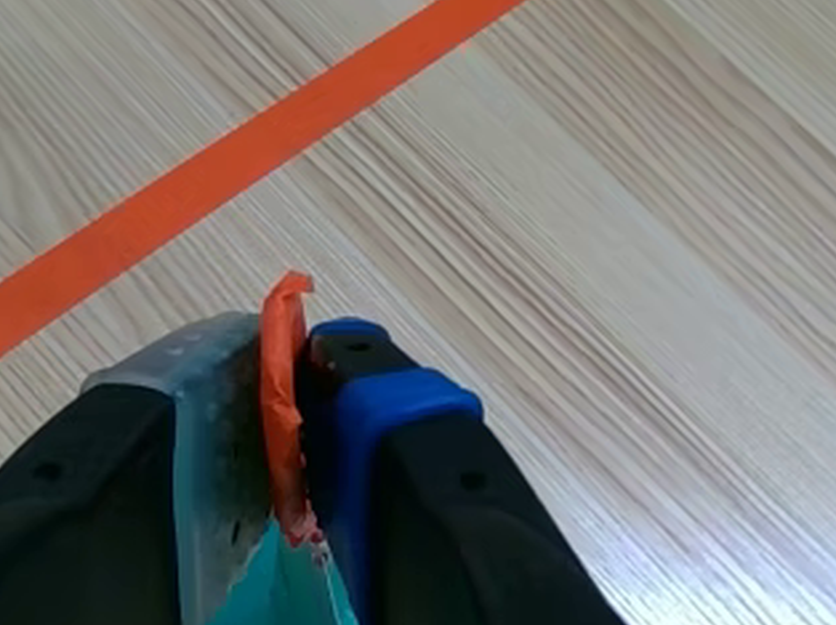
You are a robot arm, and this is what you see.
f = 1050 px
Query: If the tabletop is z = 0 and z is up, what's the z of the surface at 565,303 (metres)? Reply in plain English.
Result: Its height is 0.000 m.
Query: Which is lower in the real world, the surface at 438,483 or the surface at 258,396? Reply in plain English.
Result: The surface at 258,396 is lower.
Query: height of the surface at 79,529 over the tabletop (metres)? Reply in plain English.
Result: It's 0.215 m up.
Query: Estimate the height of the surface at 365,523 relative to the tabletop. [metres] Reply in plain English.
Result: Its height is 0.198 m.
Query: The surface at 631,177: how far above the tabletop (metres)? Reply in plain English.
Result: Its height is 0.000 m.
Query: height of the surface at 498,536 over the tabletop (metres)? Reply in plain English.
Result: Its height is 0.223 m.
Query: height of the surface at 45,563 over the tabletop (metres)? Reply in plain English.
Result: Its height is 0.218 m.
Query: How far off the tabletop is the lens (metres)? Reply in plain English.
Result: The camera is at 0.300 m.
